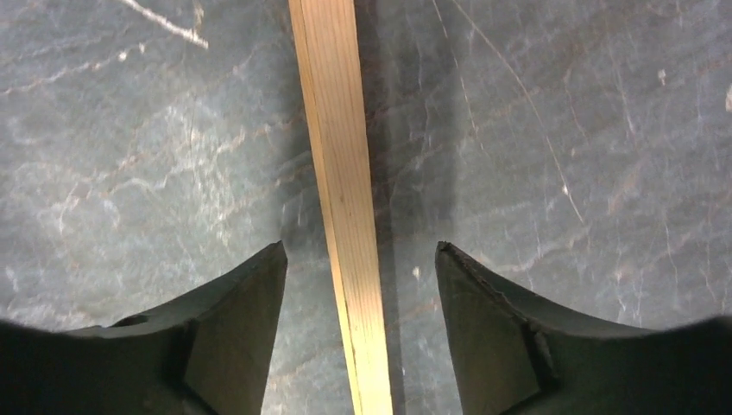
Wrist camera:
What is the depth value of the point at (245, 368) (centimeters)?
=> Approximately 9.9 centimeters.
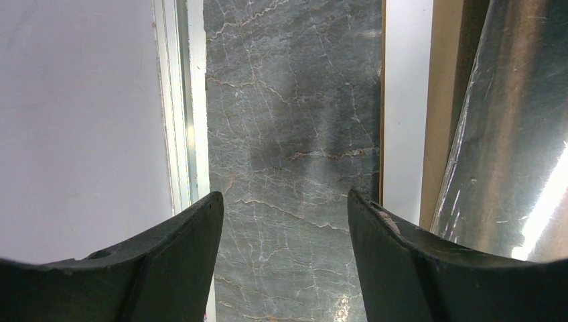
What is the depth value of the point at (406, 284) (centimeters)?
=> Approximately 7.7 centimeters.
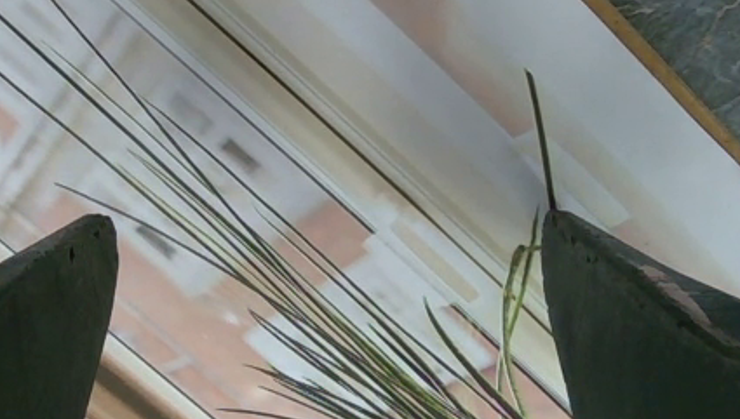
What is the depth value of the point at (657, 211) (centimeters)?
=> Approximately 14.5 centimeters.
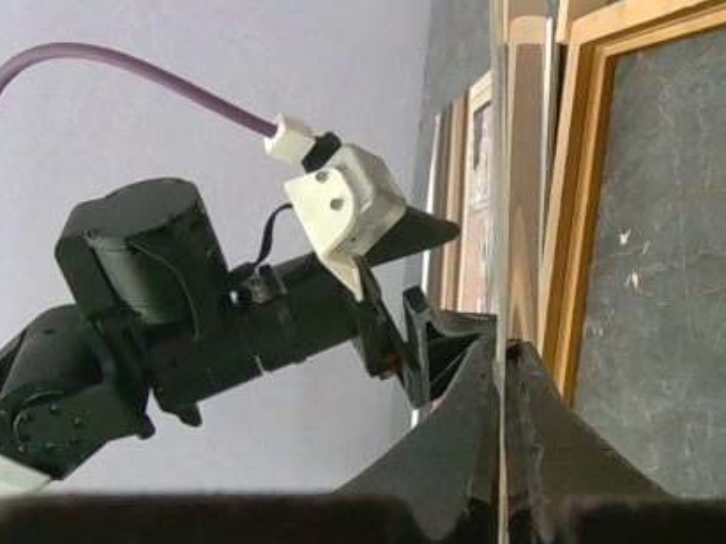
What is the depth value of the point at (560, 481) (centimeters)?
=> Approximately 7.8 centimeters.
